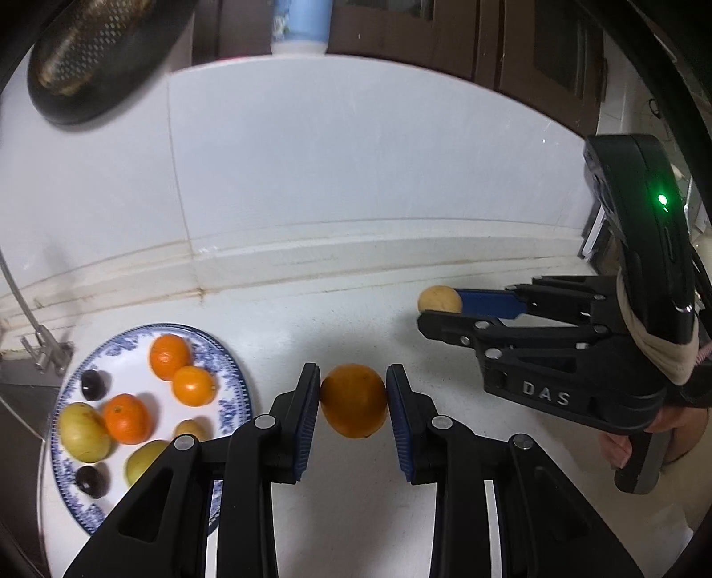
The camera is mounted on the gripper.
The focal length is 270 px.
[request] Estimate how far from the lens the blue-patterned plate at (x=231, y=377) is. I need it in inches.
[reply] about 7.5 in
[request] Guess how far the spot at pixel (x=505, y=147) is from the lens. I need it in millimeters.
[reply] about 278 mm
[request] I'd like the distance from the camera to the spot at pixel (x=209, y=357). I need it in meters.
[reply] about 0.204 m
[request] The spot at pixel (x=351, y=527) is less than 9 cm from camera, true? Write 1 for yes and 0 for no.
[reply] 0
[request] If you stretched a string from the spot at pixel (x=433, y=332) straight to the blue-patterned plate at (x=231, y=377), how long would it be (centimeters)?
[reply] about 15.1 cm
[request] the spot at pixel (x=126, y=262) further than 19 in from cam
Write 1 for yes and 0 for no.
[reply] 0
